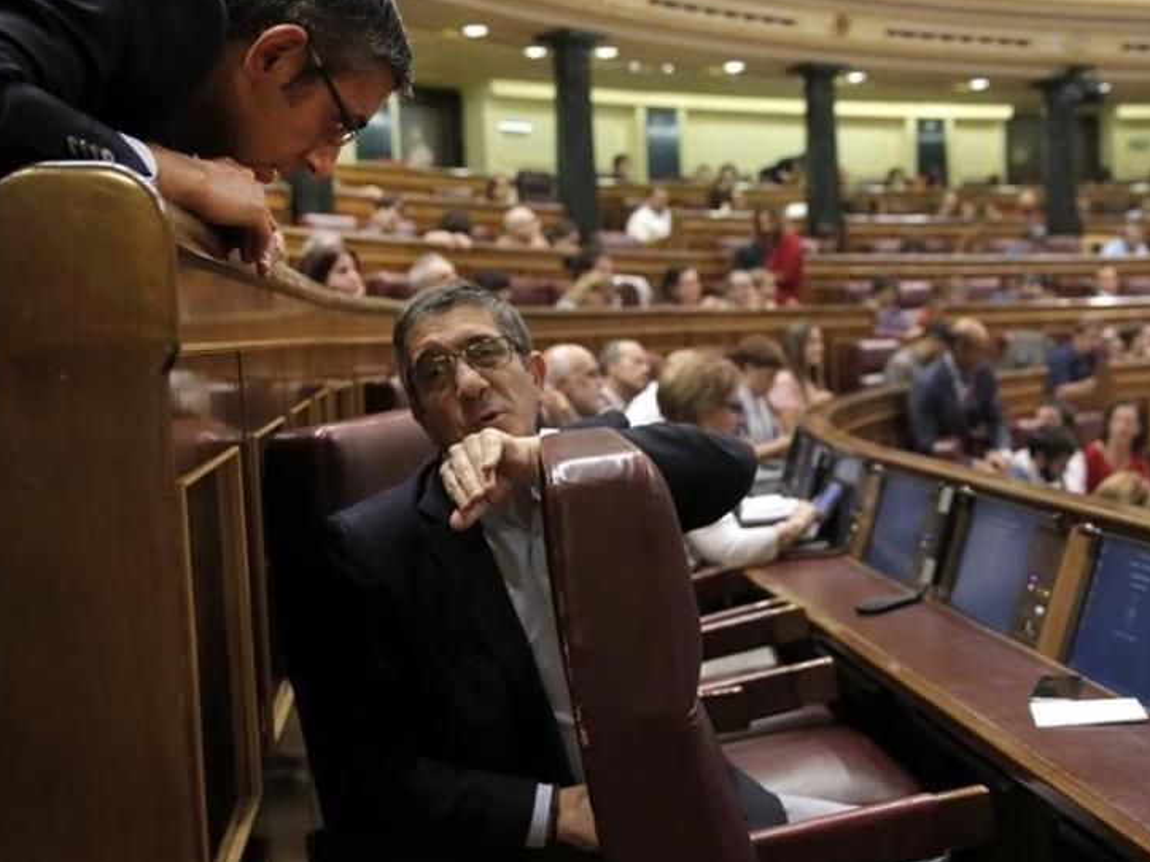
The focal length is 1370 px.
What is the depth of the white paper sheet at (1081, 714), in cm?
150.9
